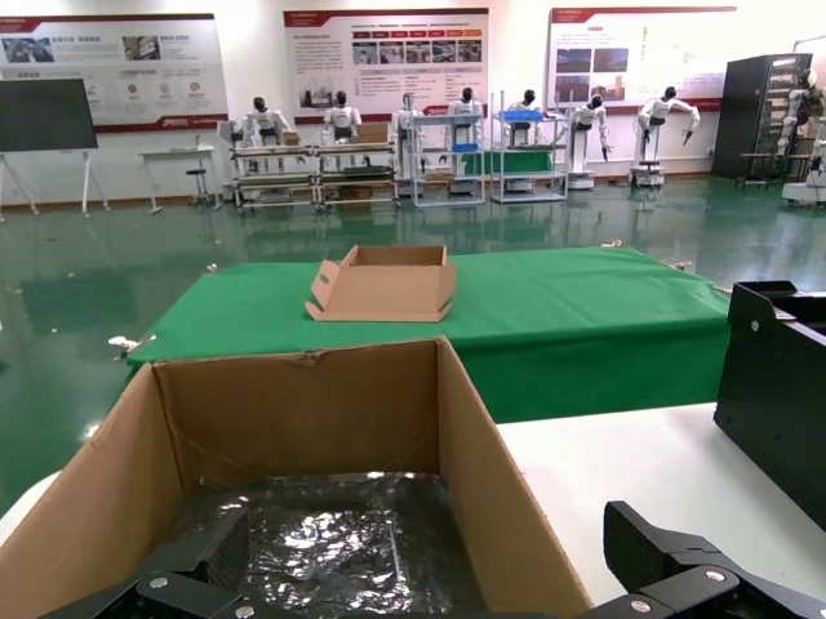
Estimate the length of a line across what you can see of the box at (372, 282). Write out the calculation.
Real span ≈ 29.6 cm
Edge pixels: (313, 282), (455, 284)
Apparent span = sqrt((455 - 313)^2 + (284 - 282)^2) = 142 px
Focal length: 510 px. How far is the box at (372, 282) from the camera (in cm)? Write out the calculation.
Depth = focal length * real span / apparent span = 510 * 29.6 / 142 = 106.3 cm
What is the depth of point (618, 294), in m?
1.067
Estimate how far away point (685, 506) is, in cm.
44.5
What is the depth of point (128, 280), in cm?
387.9
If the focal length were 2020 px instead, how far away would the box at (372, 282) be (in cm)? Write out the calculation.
Depth = focal length * real span / apparent span = 2020 * 29.6 / 142 = 421.1 cm
